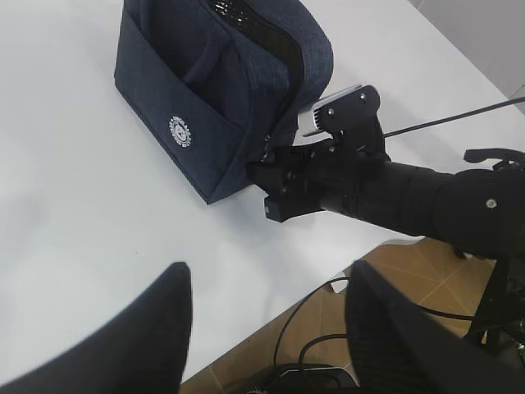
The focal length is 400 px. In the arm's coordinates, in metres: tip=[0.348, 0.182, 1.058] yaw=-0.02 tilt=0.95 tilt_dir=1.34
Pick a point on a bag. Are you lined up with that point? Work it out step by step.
Bag: at (217, 75)
Going straight down, the gripper lands at: (169, 385)
Error right in the picture: about -0.005 m (measured in the arm's xy plane; from this camera angle, the point appears right of the landing spot)
Error up in the picture: about 0.230 m
Picture right, in the arm's axes = (cos(yaw), sin(yaw)) = (cos(-0.02), sin(-0.02)) = (1.000, -0.020)
Picture up, in the arm's axes = (-sin(yaw), cos(yaw)) = (0.020, 1.000)
Move = error right * picture right + error up * picture up = -0.005 * (1.000, -0.020) + 0.230 * (0.020, 1.000) = (0.000, 0.230) m
Goal = tip + move = (0.348, 0.182) + (0.000, 0.230) = (0.348, 0.412) m
Length of the move = sqrt(0.000^2 + 0.230^2) = 0.230 m
Lined up (within 0.02 m)? 0.230 >= 0.02, so no
